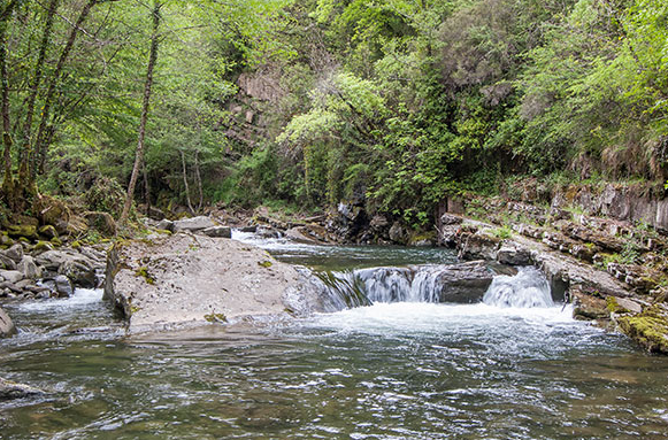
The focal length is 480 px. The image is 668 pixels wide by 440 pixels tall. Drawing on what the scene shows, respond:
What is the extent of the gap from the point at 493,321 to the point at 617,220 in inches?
200

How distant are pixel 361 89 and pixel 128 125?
911 cm

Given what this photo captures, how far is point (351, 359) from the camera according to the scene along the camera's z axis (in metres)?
6.34

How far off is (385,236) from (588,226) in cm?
954

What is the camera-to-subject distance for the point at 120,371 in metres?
5.42

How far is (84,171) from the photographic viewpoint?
2839 cm

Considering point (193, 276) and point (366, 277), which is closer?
point (193, 276)

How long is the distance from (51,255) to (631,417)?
1124 cm

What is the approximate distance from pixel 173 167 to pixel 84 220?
18.8 meters

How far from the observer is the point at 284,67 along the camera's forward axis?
1130 inches

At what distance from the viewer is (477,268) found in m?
11.4

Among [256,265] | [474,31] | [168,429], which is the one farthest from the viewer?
[474,31]

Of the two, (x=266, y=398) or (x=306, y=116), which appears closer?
(x=266, y=398)

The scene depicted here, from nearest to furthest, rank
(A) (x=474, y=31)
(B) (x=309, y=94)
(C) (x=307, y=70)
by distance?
(A) (x=474, y=31) → (B) (x=309, y=94) → (C) (x=307, y=70)

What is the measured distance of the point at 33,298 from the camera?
9108 millimetres

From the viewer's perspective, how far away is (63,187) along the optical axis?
1939 cm

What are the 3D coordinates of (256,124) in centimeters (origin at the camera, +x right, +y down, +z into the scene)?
(-532, -658, 3266)

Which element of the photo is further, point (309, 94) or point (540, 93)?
point (309, 94)

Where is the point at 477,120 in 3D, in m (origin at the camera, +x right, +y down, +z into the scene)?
(5.63, -3.93, 18.80)

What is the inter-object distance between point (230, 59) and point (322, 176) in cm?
1149

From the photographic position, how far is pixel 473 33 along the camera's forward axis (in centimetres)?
1800

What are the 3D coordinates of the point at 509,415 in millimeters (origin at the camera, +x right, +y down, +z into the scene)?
(1645, 1829, 4523)

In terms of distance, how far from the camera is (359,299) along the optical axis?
424 inches
